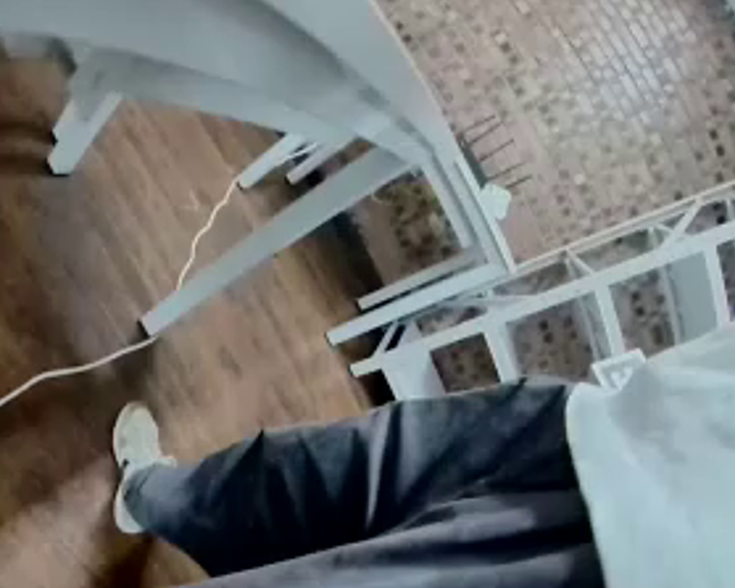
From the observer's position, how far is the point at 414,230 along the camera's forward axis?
2.275 meters

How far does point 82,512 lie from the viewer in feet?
1.798

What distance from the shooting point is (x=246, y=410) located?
43.77 inches

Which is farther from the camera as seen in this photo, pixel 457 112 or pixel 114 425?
pixel 457 112

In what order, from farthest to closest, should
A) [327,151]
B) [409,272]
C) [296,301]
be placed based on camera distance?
[409,272]
[327,151]
[296,301]

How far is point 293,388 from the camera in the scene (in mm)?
1366

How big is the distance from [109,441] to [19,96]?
1055mm

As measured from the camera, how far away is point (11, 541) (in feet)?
1.320

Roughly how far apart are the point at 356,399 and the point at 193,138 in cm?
129.6

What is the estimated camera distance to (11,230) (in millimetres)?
684

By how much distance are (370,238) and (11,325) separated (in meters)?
1.911

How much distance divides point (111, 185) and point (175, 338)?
0.510 metres

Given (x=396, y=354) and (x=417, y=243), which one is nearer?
(x=396, y=354)

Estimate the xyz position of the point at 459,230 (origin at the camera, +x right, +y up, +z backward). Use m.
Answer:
(0.331, 0.228, -1.563)

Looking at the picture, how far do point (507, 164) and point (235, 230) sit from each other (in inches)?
54.97

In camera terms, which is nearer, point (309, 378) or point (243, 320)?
point (243, 320)

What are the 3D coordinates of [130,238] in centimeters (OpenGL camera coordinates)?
(-63.4, 18.9, -100.2)

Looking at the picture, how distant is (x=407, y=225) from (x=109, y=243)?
161.3cm

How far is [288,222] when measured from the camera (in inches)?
30.14

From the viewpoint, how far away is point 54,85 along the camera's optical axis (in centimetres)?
100.8

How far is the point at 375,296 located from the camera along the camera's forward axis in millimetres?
2177

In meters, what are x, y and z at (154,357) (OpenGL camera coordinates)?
(-0.521, -0.140, -0.891)

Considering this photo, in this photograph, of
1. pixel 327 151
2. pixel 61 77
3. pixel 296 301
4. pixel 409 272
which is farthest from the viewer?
pixel 409 272
